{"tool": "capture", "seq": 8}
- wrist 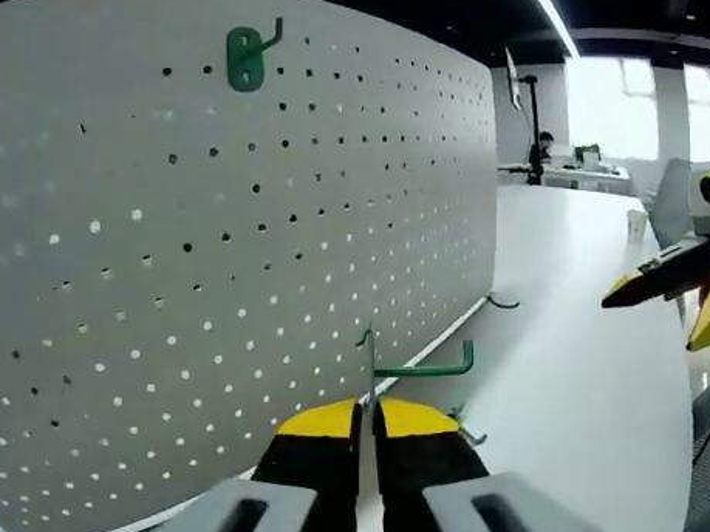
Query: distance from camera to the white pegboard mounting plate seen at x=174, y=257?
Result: 168 millimetres
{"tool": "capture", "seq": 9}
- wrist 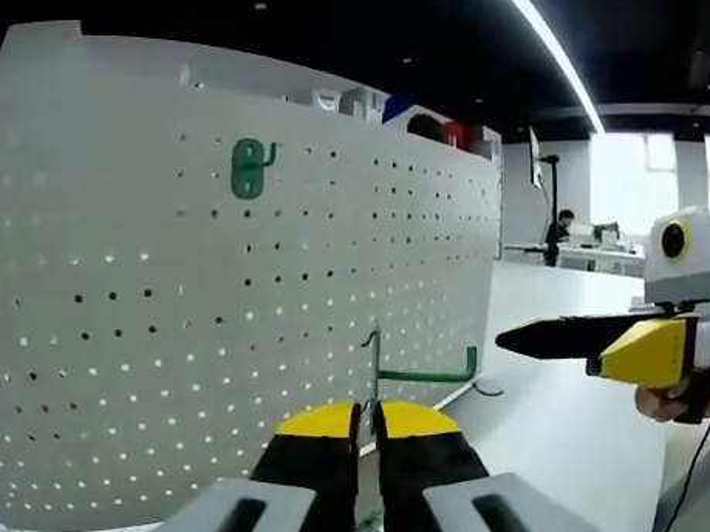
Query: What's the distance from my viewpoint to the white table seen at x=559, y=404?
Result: 416 millimetres
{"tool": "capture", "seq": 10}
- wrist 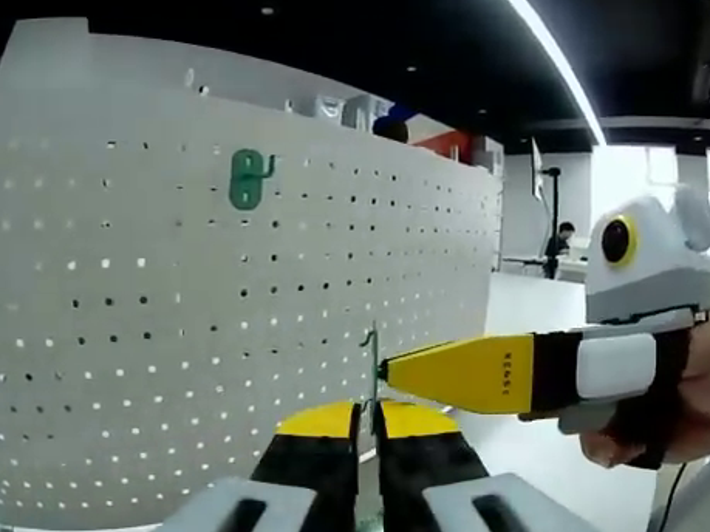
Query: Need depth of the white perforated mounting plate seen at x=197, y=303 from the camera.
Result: 215 millimetres
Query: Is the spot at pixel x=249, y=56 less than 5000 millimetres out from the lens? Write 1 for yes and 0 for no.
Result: 1
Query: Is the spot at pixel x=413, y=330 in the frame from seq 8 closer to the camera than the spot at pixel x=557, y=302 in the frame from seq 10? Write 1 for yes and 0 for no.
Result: 1
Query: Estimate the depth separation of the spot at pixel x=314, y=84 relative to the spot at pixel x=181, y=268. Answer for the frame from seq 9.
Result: 2709 millimetres
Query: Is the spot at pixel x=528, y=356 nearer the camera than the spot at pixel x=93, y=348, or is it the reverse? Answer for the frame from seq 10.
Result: the spot at pixel x=528, y=356
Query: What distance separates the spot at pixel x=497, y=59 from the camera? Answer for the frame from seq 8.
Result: 4181 millimetres
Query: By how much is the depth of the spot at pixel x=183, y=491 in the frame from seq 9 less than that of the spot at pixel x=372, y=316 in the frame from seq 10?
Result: 120 millimetres
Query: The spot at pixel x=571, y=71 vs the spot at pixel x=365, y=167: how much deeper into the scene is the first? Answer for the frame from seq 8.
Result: 3545 millimetres
